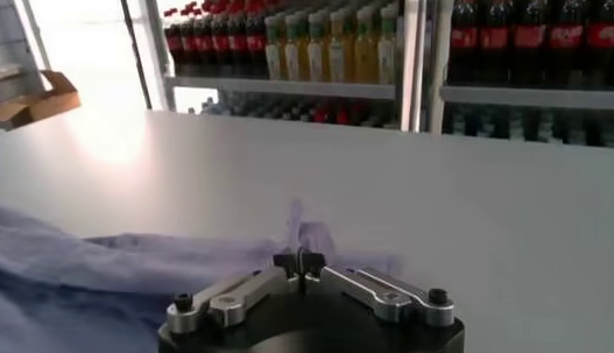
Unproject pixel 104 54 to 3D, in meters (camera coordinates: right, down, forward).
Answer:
(-1.327, -0.799, 2.449)

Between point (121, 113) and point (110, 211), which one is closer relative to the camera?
point (110, 211)

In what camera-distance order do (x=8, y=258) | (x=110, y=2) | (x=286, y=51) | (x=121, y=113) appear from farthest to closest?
(x=110, y=2) → (x=286, y=51) → (x=121, y=113) → (x=8, y=258)

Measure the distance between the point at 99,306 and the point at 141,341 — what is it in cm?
5.8

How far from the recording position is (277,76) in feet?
4.06

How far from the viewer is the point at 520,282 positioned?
1.015ft

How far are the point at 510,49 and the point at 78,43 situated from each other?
104.65 inches

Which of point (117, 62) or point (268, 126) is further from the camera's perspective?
point (117, 62)

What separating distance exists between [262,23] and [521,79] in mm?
747

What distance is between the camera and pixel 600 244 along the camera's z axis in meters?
0.34

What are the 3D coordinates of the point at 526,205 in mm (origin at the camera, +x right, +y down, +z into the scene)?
(219, 29, 397)

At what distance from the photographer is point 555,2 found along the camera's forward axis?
0.89 metres

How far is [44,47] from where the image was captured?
2.75 metres

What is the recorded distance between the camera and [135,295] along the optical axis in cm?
30.9

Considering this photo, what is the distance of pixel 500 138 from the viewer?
107.7 centimetres

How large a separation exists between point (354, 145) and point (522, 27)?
628 millimetres

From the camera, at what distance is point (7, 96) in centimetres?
277.4

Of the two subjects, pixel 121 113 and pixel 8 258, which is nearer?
pixel 8 258

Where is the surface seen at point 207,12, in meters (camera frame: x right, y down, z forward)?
(-0.351, -0.578, 1.340)

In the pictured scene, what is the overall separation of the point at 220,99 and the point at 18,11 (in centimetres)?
223.9

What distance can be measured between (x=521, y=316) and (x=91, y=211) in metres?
0.46

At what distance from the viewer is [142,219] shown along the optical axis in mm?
433

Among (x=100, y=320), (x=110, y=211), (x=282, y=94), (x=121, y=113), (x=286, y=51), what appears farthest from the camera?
(x=282, y=94)
